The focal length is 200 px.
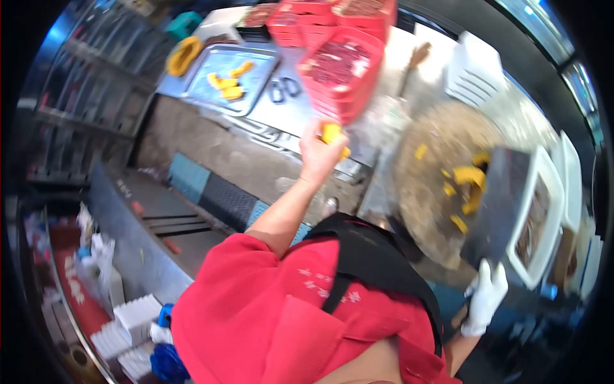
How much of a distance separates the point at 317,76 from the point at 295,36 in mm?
272

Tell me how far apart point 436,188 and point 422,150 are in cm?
8.9

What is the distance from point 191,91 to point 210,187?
38.66 inches

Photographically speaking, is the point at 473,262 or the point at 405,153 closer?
the point at 473,262

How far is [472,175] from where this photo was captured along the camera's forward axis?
0.306 metres

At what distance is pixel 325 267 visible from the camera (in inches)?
8.65

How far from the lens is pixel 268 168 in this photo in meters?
1.323

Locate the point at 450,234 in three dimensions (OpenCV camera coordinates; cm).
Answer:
(32.2, 10.0, 34.9)

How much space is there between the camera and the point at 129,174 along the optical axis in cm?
145.3

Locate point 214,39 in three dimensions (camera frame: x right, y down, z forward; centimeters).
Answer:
(-38.8, -63.1, 57.7)

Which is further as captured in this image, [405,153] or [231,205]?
[231,205]

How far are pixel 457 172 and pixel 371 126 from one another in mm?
237

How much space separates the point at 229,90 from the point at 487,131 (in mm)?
755

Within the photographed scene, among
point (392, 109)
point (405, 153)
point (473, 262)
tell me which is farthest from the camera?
point (392, 109)

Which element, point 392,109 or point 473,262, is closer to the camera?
point 473,262

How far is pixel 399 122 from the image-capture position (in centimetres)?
43.0

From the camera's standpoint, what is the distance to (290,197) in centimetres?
34.5

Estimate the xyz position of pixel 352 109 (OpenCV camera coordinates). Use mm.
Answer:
(103, -183, 416)

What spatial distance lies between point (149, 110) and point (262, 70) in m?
1.768

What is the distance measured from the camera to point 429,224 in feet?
1.178

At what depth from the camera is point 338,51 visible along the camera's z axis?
347 millimetres

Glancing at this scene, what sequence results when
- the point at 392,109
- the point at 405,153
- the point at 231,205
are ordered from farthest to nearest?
the point at 231,205 → the point at 392,109 → the point at 405,153

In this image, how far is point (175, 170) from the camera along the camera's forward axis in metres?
1.467
